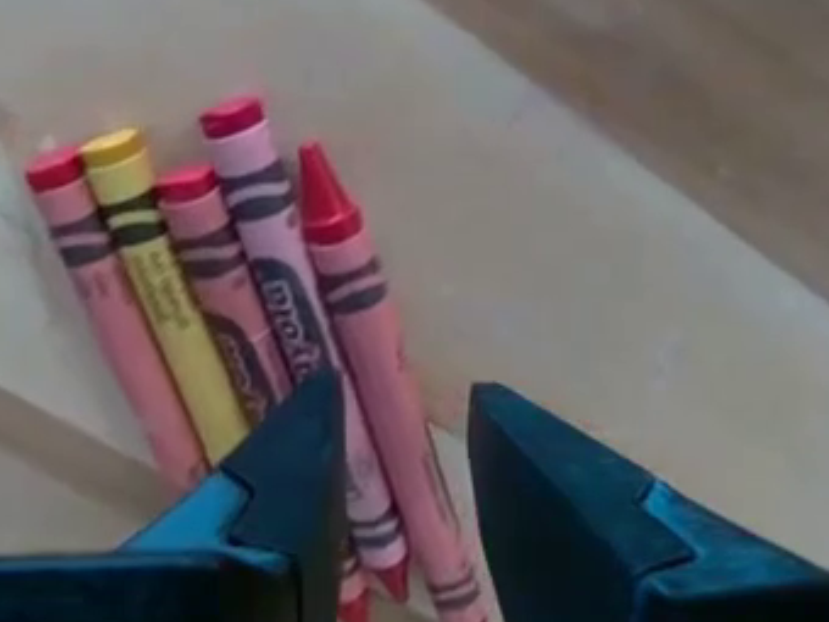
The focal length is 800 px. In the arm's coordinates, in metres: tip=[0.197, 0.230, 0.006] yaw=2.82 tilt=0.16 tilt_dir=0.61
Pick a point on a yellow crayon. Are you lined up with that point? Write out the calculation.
Yellow crayon: at (118, 159)
Where the gripper would land: (428, 351)
Error right in the image ≈ -0.043 m
Error up in the image ≈ 0.031 m
Image right, in the arm's axes = (cos(yaw), sin(yaw)) = (cos(2.82), sin(2.82)) = (-0.949, 0.316)
Image up, in the arm's axes = (-sin(yaw), cos(yaw)) = (-0.316, -0.949)
Move = error right × image right + error up × image up = -0.043 × (-0.949, 0.316) + 0.031 × (-0.316, -0.949) = (0.031, -0.043) m
New position = tip + move = (0.197, 0.230) + (0.031, -0.043) = (0.228, 0.187) m
Length of the move = √(0.031² + (-0.043)²) = 0.053 m
Lined up (within 0.02 m)? 0.053 ≥ 0.02, so no
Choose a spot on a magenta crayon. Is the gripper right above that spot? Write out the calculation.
Magenta crayon: at (252, 174)
Where the gripper would land: (428, 351)
Error right in the image ≈ -0.025 m
Error up in the image ≈ 0.030 m
Image right, in the arm's axes = (cos(yaw), sin(yaw)) = (cos(2.82), sin(2.82)) = (-0.949, 0.316)
Image up, in the arm's axes = (-sin(yaw), cos(yaw)) = (-0.316, -0.949)
Move = error right × image right + error up × image up = -0.025 × (-0.949, 0.316) + 0.030 × (-0.316, -0.949) = (0.014, -0.036) m
New position = tip + move = (0.197, 0.230) + (0.014, -0.036) = (0.211, 0.194) m
Length of the move = √(0.014² + (-0.036)²) = 0.039 m
Lined up (within 0.02 m)? 0.039 ≥ 0.02, so no
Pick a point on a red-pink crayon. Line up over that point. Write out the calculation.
Red-pink crayon: at (354, 293)
Where the gripper would land: (428, 351)
Error right in the image ≈ -0.012 m
Error up in the image ≈ 0.013 m
Image right, in the arm's axes = (cos(yaw), sin(yaw)) = (cos(2.82), sin(2.82)) = (-0.949, 0.316)
Image up, in the arm's axes = (-sin(yaw), cos(yaw)) = (-0.316, -0.949)
Move = error right × image right + error up × image up = -0.012 × (-0.949, 0.316) + 0.013 × (-0.316, -0.949) = (0.007, -0.016) m
New position = tip + move = (0.197, 0.230) + (0.007, -0.016) = (0.204, 0.214) m
Length of the move = √(0.007² + (-0.016)²) = 0.017 m
Lined up already (within 0.02 m)? 0.017 < 0.02, so yes
